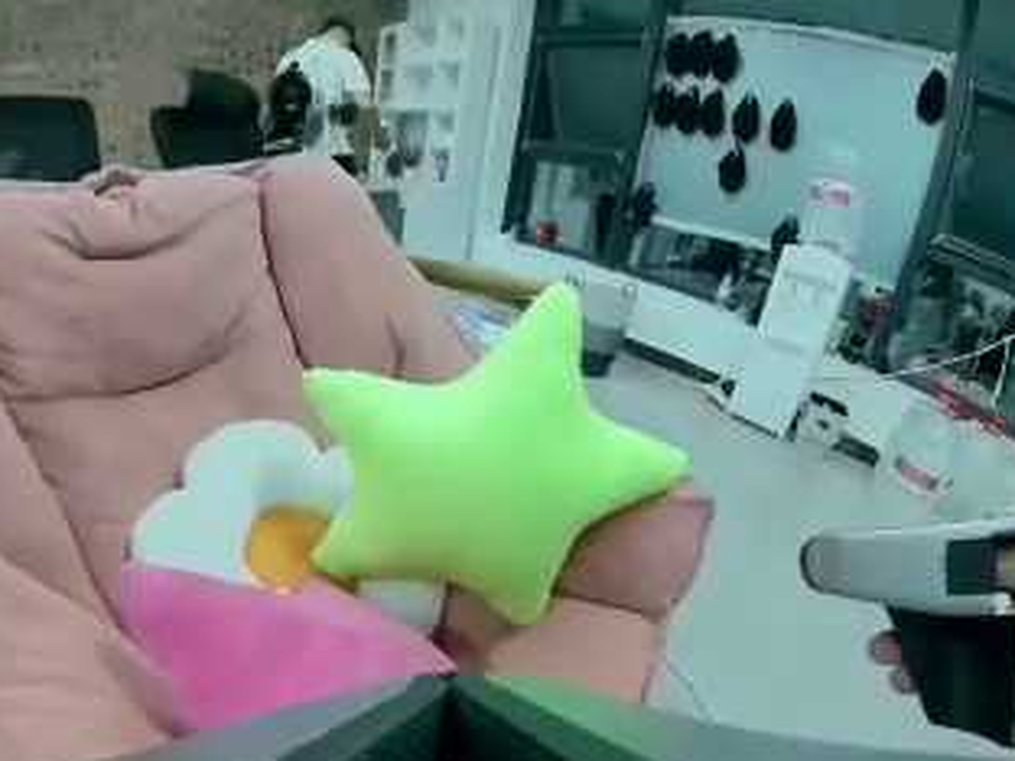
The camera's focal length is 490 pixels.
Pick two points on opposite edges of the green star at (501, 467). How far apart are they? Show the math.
Real size ≈ 29.1 cm
Endpoints: (331, 528), (619, 426)
Size in pixels = √((619 - 331)² + (528 - 426)²) = 306 px
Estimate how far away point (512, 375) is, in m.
0.423
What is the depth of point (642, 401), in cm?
229.6
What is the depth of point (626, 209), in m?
2.914
